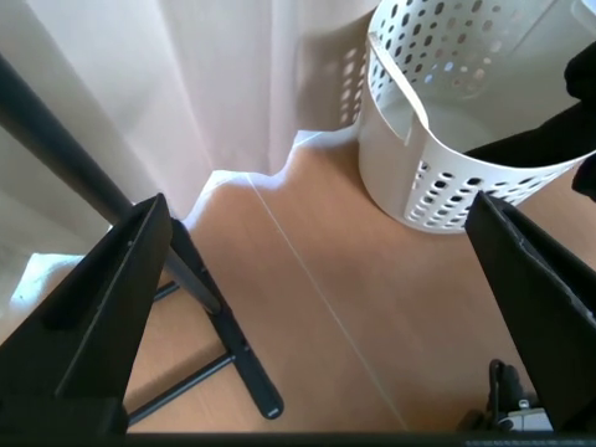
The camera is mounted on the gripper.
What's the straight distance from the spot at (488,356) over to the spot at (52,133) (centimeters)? 76 centimeters
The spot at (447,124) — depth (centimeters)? 89 centimeters
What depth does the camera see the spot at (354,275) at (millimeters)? 788 millimeters
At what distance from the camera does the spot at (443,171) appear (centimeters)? 55 centimeters
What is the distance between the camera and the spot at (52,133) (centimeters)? 22 centimeters
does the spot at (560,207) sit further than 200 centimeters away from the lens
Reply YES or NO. NO
